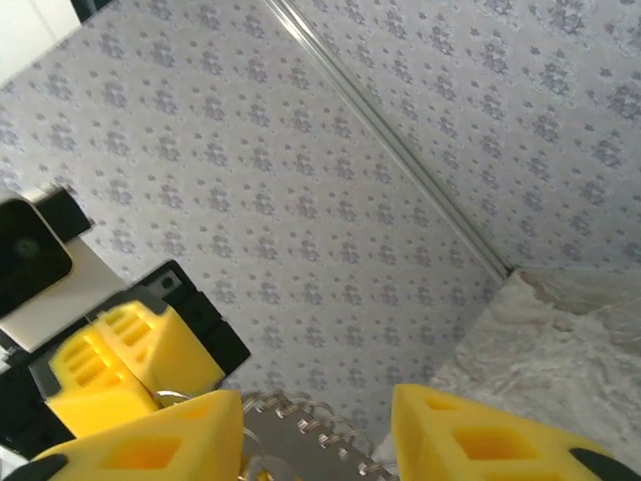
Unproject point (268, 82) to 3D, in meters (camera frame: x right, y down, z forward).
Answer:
(-0.103, -0.313, 0.839)

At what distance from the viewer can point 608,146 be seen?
579 mm

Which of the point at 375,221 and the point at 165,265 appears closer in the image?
the point at 165,265

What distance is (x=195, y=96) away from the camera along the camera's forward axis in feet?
2.601

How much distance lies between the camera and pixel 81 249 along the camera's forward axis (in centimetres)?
19.4

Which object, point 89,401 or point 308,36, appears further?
point 308,36

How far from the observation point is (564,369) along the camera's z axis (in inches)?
25.73

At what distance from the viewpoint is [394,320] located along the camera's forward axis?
2.989 feet

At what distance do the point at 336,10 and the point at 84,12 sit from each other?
2841 mm

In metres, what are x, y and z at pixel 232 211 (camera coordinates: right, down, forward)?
(-0.169, -0.056, 0.810)

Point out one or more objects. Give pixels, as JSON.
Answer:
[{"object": "spiral notebook", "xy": [326, 431]}]

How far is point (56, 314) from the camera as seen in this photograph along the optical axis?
0.194 m

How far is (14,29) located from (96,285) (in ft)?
9.446

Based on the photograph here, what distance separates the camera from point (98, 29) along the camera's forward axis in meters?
0.740

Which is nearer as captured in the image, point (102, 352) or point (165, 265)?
point (102, 352)

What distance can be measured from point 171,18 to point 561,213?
78.9cm

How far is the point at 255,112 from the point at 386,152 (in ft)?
0.949

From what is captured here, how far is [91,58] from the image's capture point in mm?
736
